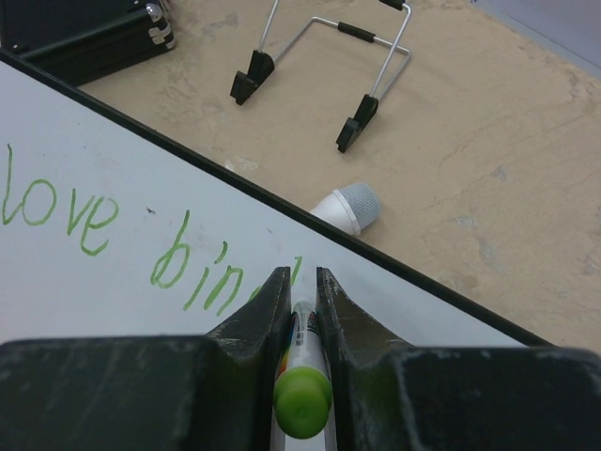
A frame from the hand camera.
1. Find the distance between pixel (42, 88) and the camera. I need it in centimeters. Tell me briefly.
Maybe 21.5 cm.
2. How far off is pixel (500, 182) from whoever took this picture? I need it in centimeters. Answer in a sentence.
It's about 38.7 cm away.
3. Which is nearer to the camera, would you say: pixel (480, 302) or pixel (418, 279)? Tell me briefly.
Pixel (418, 279).
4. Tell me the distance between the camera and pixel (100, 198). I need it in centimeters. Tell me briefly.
Looks like 21.5 cm.
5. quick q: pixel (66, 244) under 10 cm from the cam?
No
